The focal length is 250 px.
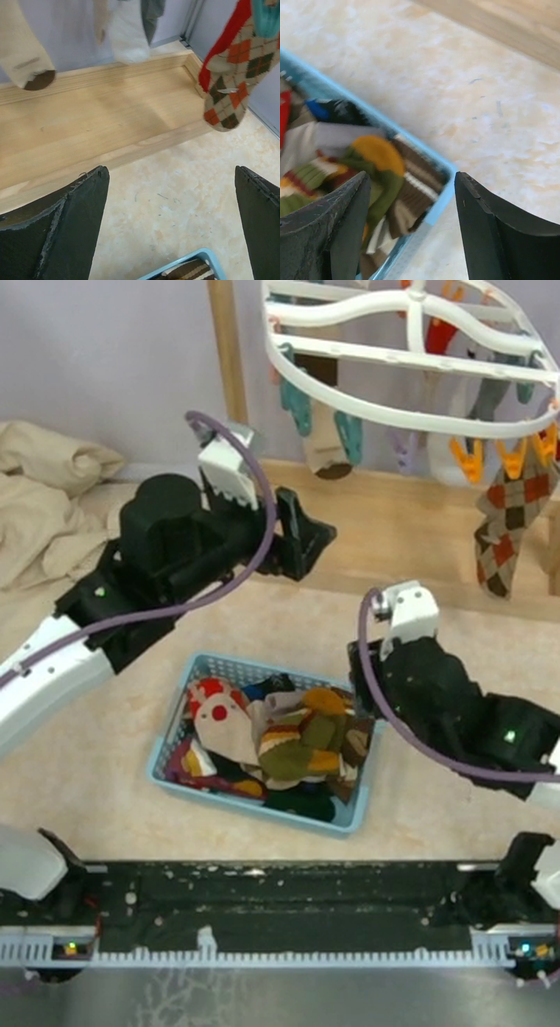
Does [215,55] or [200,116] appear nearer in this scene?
[215,55]

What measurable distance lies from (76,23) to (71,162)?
314mm

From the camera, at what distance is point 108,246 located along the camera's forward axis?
17.89 inches

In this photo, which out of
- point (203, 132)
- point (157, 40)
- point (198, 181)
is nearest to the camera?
point (198, 181)

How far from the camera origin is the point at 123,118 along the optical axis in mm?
600

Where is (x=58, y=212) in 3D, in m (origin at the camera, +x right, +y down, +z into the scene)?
(-0.027, 0.025, 0.089)

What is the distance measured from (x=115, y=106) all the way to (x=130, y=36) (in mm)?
175

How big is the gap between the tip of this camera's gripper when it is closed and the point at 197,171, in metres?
0.431

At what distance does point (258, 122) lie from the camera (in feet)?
2.206

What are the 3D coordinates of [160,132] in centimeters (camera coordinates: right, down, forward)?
(5.1, -1.9, 59.6)

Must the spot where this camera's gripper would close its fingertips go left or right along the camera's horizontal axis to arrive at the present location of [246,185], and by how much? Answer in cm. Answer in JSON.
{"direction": "right", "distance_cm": 3.4}

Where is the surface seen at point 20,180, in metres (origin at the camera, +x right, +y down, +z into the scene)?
(-0.216, 0.074, 0.489)

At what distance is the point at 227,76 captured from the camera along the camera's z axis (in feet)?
1.173

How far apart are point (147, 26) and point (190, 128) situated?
23.0cm

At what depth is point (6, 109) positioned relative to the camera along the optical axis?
0.561m

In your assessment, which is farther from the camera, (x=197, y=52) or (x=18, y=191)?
(x=197, y=52)

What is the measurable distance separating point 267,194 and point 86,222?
3.07 inches

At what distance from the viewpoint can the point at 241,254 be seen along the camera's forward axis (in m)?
0.479

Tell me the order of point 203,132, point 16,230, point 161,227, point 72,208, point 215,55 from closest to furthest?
point 16,230, point 72,208, point 215,55, point 161,227, point 203,132

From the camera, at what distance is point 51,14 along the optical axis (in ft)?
1.768

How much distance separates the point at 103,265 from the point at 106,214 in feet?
0.287

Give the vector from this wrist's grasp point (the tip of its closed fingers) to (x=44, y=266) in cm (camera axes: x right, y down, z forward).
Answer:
(-4.7, 1.9, -6.8)

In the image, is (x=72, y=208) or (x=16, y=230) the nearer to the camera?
(x=16, y=230)

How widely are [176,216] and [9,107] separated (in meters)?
0.417

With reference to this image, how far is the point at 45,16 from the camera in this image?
21.08 inches

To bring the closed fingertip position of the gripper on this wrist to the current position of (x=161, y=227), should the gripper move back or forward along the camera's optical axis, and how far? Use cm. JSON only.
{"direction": "forward", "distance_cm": 33.7}

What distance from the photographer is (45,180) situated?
453 mm
